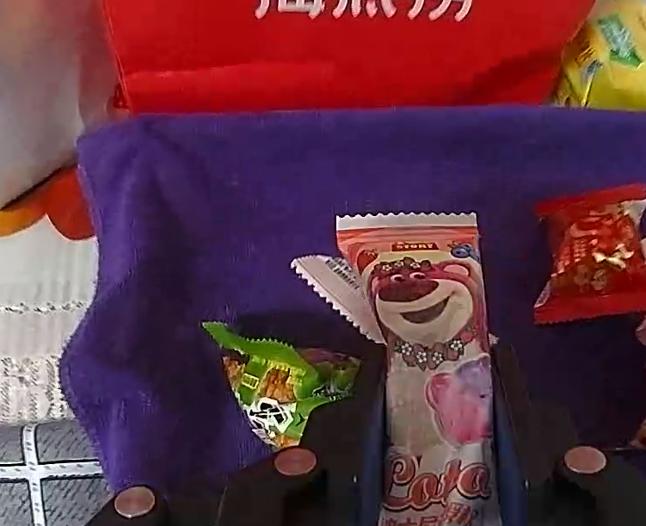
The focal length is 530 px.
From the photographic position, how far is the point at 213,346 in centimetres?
20.0

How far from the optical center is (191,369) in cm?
18.5

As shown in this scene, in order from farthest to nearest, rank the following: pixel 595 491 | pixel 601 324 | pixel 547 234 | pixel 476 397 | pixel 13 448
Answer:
pixel 547 234 → pixel 601 324 → pixel 13 448 → pixel 476 397 → pixel 595 491

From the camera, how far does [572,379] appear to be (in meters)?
0.199

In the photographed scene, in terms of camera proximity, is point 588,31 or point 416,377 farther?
point 588,31

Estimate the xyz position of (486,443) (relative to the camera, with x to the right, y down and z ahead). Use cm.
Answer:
(2.9, 3.5, 9.2)

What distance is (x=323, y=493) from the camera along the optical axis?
76 mm

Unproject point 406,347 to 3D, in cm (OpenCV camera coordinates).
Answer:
(1.7, 1.7, 10.5)

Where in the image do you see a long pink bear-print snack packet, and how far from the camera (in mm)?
(433, 403), 98 mm

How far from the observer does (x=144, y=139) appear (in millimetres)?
215

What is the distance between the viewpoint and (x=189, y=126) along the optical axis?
22.2 centimetres

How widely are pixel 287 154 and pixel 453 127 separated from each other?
0.256ft

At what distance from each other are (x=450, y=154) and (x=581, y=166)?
0.246 feet

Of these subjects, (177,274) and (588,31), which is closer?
(177,274)

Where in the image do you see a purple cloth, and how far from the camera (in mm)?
(238, 196), 229 mm

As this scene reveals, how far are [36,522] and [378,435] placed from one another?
0.154 m

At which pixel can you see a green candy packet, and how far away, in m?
(272, 377), 0.148 m

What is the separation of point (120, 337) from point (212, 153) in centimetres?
9.2

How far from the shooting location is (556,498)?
68mm

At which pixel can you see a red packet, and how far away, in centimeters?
(594,253), 20.2 centimeters

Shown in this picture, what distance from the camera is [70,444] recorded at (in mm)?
178
